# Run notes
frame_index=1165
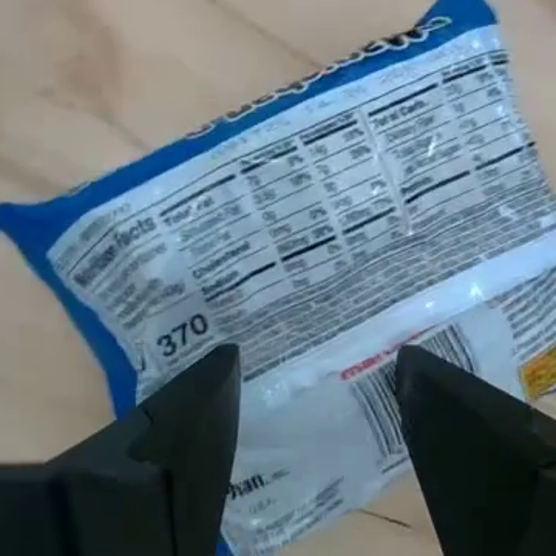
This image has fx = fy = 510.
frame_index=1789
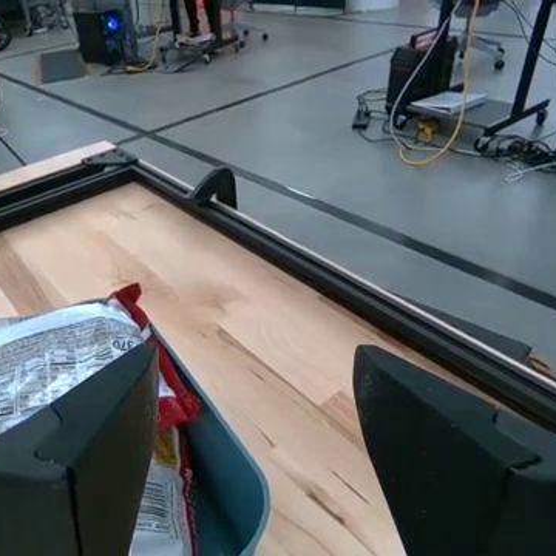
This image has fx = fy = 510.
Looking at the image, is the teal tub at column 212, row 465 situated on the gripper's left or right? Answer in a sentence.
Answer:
In this image, the teal tub at column 212, row 465 sits on the gripper's left.
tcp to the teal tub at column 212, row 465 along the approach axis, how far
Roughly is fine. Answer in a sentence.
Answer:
The remaining forward travel before the fingers are even with the teal tub at column 212, row 465 is 129 millimetres.
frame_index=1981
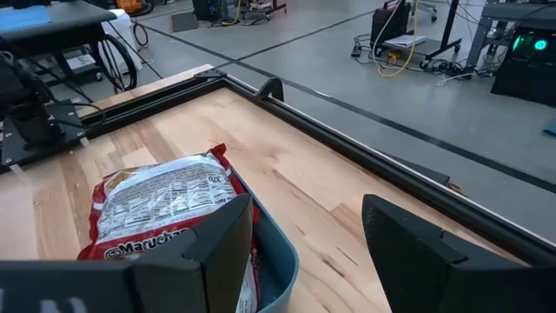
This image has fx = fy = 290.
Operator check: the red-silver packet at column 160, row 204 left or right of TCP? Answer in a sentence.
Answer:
To grasp the red-silver packet at column 160, row 204, the jaws have to slide left.
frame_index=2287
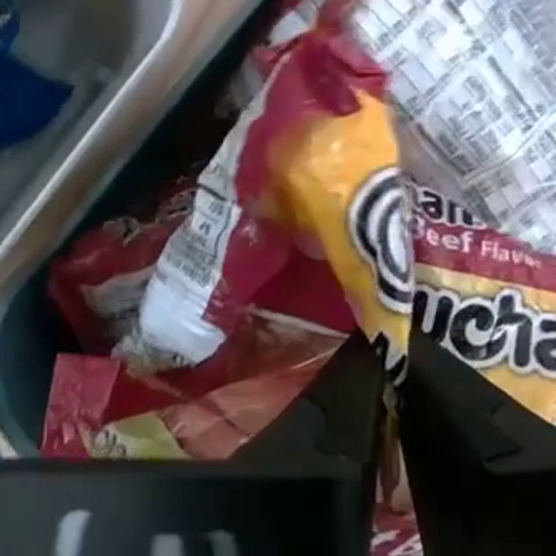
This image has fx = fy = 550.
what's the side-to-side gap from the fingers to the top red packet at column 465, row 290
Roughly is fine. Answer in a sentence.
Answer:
Compared with the fingertips, the top red packet at column 465, row 290 sits off to the side by 13 millimetres to the right.
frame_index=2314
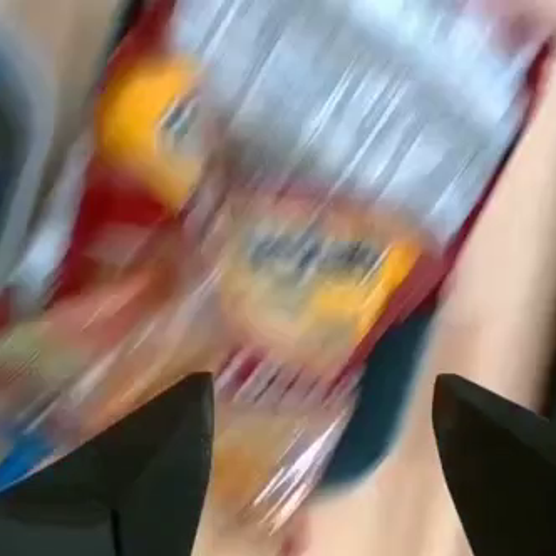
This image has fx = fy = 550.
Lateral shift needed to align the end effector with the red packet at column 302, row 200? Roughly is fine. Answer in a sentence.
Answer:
The left/right gap between the gripper fingers and the red packet at column 302, row 200 measures 4 millimetres to the left.
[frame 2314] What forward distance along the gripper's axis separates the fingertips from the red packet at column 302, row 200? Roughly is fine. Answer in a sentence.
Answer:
Along the gripper's pointing direction, the red packet at column 302, row 200 lies ahead of the fingertips by 50 millimetres.
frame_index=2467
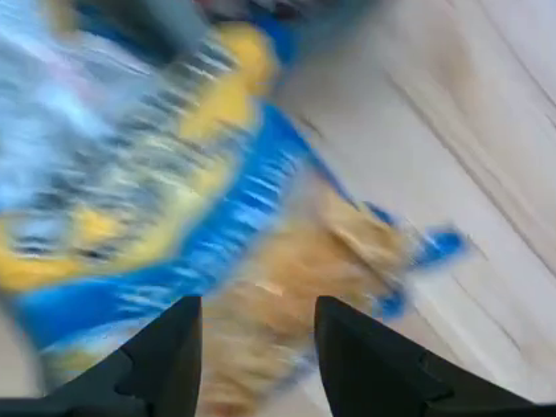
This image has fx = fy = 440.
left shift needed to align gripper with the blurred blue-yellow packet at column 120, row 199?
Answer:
Yes
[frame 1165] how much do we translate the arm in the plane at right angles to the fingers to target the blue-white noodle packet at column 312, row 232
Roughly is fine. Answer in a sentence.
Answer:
For a straight-on approach to the blue-white noodle packet at column 312, row 232, shift the end effector 2 millimetres to the left and 24 millimetres up.
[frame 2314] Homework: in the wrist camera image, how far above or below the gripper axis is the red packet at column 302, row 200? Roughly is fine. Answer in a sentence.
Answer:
The up/down move of the end effector in its own frame that lines it up with the red packet at column 302, row 200 is 31 millimetres up.
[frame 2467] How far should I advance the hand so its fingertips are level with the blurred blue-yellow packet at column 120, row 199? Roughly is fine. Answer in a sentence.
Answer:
The blurred blue-yellow packet at column 120, row 199 lies ahead of the gripper tips, along the gripper axis, by 43 millimetres.
